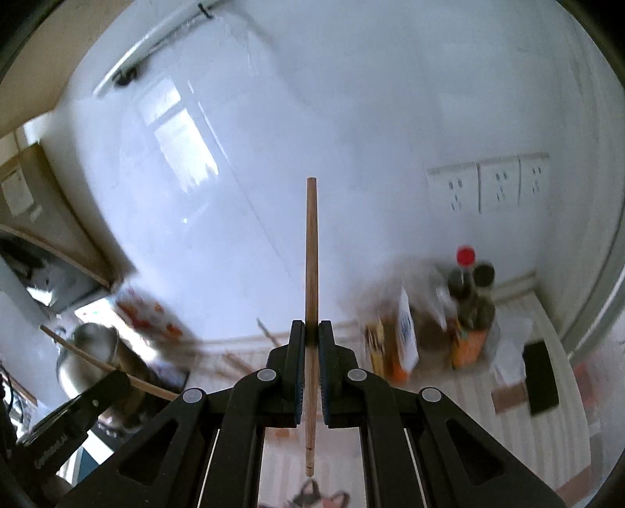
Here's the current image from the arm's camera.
pixel (x=334, y=353) camera range ... 3.7 inches
pixel (x=111, y=299) distance from lens ... 22.5 inches
3D dist pixel (x=111, y=299) to pixel (x=134, y=187) ... 18.6 inches
depth at pixel (x=262, y=207) ... 14.1 inches
shallower of pixel (x=194, y=181) and pixel (x=419, y=156) ... Pixel (x=419, y=156)
estimated depth of pixel (x=134, y=187) ... 13.0 inches
distance from pixel (x=474, y=345) to pixel (x=334, y=353) ... 13.2 inches
pixel (x=474, y=345) depth from viewpoint ... 11.8 inches
